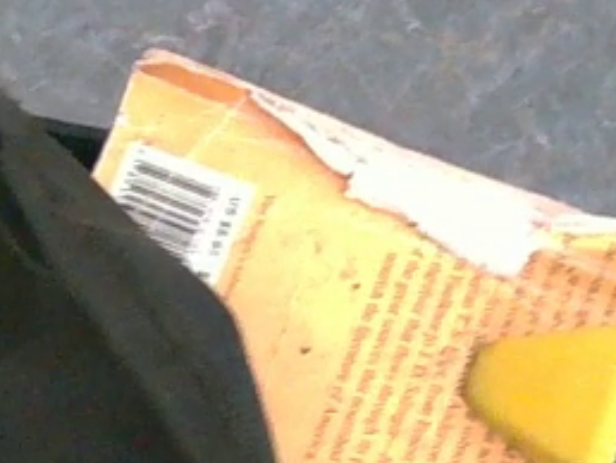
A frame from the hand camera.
Which sits closer to the camera, the spot at column 356, row 34 or the spot at column 342, row 237, in this frame?
1: the spot at column 356, row 34
2: the spot at column 342, row 237
2
Ranking the spot at column 593, row 8 and the spot at column 347, row 139 by distance from the camera, which comes out farther?
1: the spot at column 347, row 139
2: the spot at column 593, row 8
2
I'd like the distance from the camera to the spot at column 134, row 75.
1: 9.9 cm
2: 22.4 cm
3: 14.9 cm
4: 6.6 cm
2
If you measured straight from the spot at column 593, row 8 to the spot at column 342, row 237 with a ruler, what would you get?
1: 47.3 cm
2: 22.3 cm
3: 212.8 cm
4: 100.3 cm
1
How far into the scene is the spot at column 445, row 206, counting from the camera?
1: 30.3 cm
2: 42.9 cm
3: 21.3 cm
4: 60.9 cm
3
Camera-to-spot at column 263, row 289 range?
1: 67.2 cm
2: 21.2 cm
3: 37.8 cm
2
The spot at column 347, row 139 from the spot at column 263, row 289, distance?
1: 0.8 cm
2: 1.8 cm
3: 0.4 cm
4: 3.9 cm
4
Can you estimate how far the spot at column 134, row 75 is from the spot at column 445, row 206?
1: 3.9 cm
2: 7.8 cm
2
